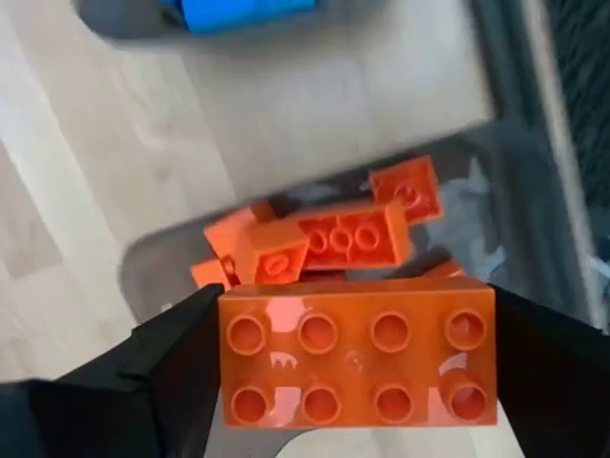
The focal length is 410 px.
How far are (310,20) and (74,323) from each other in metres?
0.28

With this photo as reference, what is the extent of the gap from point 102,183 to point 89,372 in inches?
9.62

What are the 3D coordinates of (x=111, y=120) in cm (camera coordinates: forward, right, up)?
(26.4, -12.3, 6.9)

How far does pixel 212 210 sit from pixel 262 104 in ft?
0.25

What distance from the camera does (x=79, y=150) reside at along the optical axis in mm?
274

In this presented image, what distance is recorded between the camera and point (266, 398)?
9.0cm

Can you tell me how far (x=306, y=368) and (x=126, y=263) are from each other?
0.783ft

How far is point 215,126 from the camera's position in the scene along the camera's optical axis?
0.25m

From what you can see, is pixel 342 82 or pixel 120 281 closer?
pixel 342 82

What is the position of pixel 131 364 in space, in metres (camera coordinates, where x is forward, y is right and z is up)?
(0.065, -0.027, -0.021)

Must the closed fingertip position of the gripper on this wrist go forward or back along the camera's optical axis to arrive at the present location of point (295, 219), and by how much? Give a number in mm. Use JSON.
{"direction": "forward", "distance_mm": 122}

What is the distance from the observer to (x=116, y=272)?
0.976ft

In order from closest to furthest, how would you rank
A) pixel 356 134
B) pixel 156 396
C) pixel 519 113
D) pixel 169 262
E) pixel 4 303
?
pixel 156 396, pixel 519 113, pixel 356 134, pixel 169 262, pixel 4 303

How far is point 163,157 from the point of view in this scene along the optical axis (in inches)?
10.45

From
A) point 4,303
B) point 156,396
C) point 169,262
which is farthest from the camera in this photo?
point 4,303

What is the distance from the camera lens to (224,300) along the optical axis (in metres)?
0.09

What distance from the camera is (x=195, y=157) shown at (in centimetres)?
26.2

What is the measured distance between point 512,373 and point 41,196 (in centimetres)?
31.0

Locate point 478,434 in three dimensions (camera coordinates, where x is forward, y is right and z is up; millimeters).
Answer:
(284, 123, -145)

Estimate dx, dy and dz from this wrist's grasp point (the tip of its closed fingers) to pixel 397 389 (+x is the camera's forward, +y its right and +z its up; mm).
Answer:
(-19, 6, -16)

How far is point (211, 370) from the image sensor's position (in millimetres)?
89

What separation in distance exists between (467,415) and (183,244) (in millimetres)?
229

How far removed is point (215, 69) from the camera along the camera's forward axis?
0.799 feet

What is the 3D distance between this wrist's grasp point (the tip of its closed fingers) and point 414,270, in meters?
0.16

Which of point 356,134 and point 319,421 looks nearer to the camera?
point 319,421

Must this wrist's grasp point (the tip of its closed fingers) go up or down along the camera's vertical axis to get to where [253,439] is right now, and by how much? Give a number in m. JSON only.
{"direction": "down", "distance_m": 0.145}

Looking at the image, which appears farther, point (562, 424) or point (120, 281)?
point (120, 281)
